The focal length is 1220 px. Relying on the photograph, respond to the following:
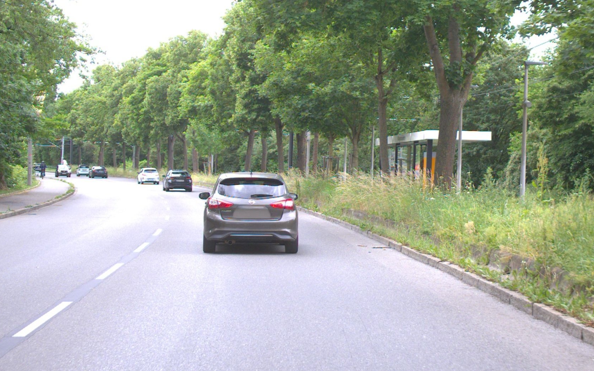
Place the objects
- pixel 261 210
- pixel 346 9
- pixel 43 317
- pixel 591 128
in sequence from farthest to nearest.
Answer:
pixel 591 128, pixel 346 9, pixel 261 210, pixel 43 317

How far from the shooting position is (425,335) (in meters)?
11.5

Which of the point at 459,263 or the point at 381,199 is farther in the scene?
the point at 381,199

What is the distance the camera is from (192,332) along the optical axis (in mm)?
11542

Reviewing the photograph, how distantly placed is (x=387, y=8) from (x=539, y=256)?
43.7 feet

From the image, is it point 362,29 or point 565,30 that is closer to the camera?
point 565,30

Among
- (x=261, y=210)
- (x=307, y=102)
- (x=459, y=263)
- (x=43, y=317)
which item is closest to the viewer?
(x=43, y=317)

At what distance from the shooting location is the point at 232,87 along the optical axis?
75.5 meters

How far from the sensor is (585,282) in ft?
41.3

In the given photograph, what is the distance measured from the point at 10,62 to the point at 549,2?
112 feet

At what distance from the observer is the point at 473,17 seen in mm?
30990

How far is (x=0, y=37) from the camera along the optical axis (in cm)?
4239

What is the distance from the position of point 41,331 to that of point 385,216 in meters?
20.4

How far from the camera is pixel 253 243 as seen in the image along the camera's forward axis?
22.3m

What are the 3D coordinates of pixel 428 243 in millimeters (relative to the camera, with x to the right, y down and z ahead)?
(2398, 1042, 22155)

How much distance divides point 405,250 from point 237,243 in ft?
13.5

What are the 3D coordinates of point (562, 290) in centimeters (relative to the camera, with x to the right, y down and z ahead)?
(301, 118, 1375)

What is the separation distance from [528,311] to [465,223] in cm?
745

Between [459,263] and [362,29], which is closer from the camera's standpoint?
[459,263]

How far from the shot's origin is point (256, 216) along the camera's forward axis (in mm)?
21632

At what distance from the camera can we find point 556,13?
577 inches

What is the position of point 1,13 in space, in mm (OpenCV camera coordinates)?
(-10274, -5939, 42417)

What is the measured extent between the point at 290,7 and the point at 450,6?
3531 mm
